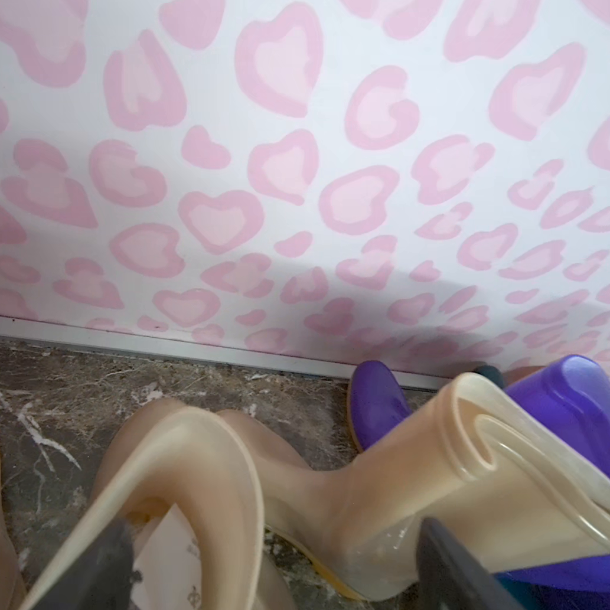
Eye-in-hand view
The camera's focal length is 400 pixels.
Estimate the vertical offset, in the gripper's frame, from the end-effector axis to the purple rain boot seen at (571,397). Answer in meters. 0.09 m down
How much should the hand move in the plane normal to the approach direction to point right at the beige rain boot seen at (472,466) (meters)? 0.11 m to the right / 0.08 m down
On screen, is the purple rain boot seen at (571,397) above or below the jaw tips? above
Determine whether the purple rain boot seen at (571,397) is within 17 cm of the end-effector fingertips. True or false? false
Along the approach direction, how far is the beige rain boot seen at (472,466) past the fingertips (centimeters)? 9 cm
